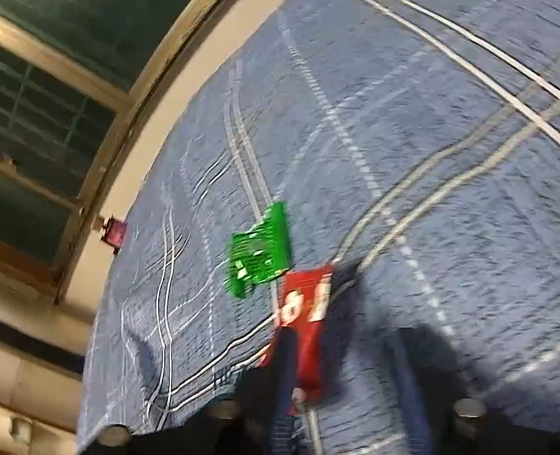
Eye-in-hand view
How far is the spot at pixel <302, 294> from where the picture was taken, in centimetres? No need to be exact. Somewhere near 16 cm.
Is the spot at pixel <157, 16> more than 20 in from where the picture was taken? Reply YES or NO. YES
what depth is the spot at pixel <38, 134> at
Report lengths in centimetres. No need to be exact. I'd estimate 160 cm.
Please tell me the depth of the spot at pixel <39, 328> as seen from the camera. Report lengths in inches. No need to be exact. Somewhere near 69 in.
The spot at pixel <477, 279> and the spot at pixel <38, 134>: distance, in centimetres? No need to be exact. About 206 cm, straight-line.
